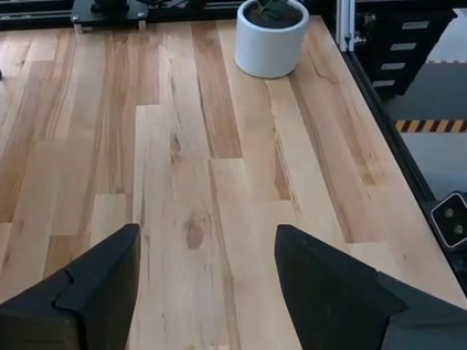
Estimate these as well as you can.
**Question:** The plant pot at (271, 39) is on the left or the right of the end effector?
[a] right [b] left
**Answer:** a

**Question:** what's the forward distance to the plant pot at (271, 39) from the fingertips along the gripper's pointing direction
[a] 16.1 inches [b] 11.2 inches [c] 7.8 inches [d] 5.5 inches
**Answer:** a

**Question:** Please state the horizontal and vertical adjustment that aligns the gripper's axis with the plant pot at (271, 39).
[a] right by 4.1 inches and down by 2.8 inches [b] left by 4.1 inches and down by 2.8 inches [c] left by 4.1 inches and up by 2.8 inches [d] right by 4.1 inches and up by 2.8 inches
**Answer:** d

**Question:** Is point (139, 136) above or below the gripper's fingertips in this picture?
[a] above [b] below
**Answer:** a

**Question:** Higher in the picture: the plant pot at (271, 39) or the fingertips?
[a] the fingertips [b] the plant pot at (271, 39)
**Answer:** b

